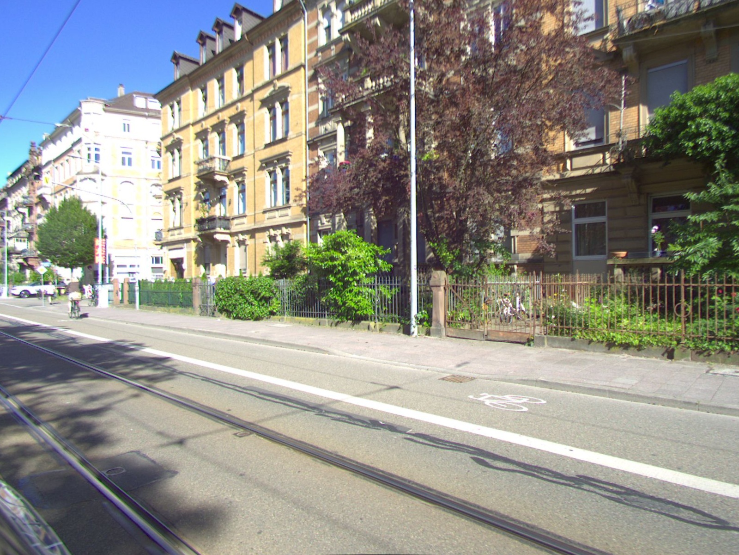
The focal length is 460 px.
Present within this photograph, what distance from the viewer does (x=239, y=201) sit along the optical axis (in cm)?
2955

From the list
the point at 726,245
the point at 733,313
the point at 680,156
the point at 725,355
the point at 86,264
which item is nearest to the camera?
the point at 725,355

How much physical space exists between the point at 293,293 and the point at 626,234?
1073 centimetres

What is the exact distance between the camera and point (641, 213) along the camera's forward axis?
1331cm

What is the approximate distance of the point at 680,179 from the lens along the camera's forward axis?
41.3ft

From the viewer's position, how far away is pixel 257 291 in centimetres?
1617

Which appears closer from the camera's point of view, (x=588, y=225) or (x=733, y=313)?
(x=733, y=313)

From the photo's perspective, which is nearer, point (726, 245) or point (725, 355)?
point (725, 355)

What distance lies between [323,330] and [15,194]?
85.6 metres

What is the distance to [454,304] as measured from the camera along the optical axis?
1171cm

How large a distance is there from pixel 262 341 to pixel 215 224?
752 inches

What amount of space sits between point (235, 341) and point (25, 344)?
17.2 feet

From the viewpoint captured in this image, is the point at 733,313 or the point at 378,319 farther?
the point at 378,319

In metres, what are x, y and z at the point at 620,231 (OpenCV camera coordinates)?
(7.52, -1.35, 13.63)

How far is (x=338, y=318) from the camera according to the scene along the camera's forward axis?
13.4 meters

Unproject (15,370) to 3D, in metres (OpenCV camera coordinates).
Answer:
(-6.05, 1.55, 8.04)

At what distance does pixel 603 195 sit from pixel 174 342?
1302 cm

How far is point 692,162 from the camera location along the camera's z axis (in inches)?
487

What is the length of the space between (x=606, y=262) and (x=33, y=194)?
79861 mm

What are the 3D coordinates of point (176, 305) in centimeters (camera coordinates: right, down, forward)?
(-914, 132, 2212)

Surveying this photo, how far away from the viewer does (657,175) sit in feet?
42.7

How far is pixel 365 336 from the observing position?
11.5 m

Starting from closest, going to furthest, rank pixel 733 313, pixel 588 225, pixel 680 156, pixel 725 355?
pixel 725 355, pixel 733 313, pixel 680 156, pixel 588 225
